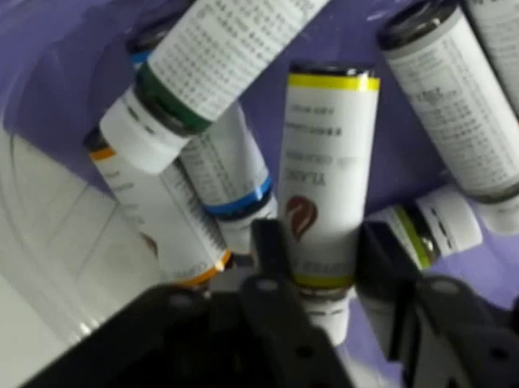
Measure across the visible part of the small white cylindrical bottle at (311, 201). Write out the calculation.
True span ~ 2.3 cm
Edges: (276, 197), (364, 208)
Apparent span = sqrt((364 - 276)**2 + (208 - 197)**2) = 89 px
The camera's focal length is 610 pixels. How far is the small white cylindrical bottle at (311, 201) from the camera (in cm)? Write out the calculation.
Depth = focal length * true span / apparent span = 610 * 2.3 / 89 = 15.8 cm
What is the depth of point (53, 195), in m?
0.215
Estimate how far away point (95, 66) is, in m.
0.195
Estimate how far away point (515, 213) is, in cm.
19.2
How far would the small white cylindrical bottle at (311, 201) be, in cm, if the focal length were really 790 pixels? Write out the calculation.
Depth = focal length * true span / apparent span = 790 * 2.3 / 89 = 20.4 cm
